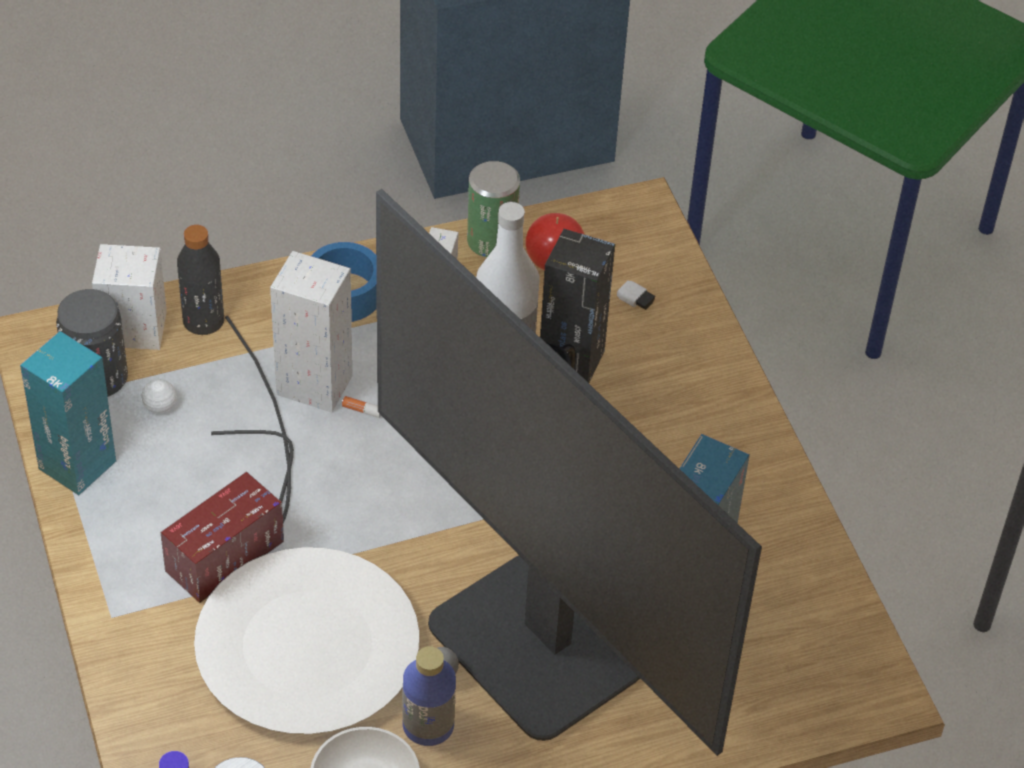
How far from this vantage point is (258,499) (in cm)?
287.6

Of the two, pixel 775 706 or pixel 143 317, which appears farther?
pixel 143 317

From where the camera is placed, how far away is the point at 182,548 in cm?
282.6

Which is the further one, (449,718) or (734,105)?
(734,105)

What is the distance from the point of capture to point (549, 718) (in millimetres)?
2778

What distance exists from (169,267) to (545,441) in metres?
1.84

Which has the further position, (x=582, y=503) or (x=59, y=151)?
(x=59, y=151)

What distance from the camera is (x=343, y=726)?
2.75 metres

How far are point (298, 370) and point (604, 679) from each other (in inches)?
21.82

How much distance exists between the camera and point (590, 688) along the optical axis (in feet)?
9.21

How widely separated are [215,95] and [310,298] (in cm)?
172.2

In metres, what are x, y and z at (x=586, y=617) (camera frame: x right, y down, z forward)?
(0.081, 0.255, 2.691)

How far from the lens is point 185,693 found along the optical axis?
2794mm

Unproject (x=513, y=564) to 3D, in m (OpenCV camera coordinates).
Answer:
(0.002, 0.214, 2.915)

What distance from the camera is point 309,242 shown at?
4324mm

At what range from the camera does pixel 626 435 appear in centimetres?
241.4

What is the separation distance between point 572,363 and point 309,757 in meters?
0.62
